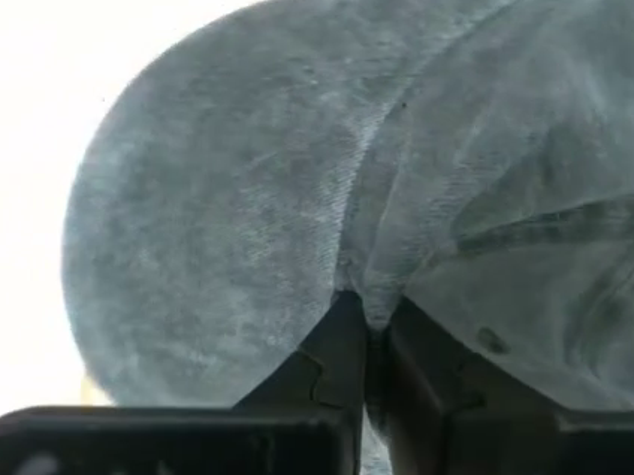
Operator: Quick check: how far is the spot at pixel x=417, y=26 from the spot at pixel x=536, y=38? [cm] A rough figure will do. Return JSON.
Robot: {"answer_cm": 3}
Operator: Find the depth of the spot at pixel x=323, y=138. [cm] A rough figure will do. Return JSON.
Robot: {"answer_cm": 12}
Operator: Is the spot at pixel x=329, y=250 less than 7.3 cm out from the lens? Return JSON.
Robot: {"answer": false}
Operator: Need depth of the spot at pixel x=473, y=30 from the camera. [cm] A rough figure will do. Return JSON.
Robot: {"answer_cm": 12}
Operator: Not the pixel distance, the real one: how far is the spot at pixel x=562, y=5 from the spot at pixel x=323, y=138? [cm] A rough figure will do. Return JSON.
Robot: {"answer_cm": 7}
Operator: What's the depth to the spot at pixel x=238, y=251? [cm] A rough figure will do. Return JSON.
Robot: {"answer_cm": 13}
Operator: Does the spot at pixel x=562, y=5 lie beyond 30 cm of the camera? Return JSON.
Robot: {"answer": false}
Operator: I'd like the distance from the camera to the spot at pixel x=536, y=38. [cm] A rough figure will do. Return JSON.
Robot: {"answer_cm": 11}
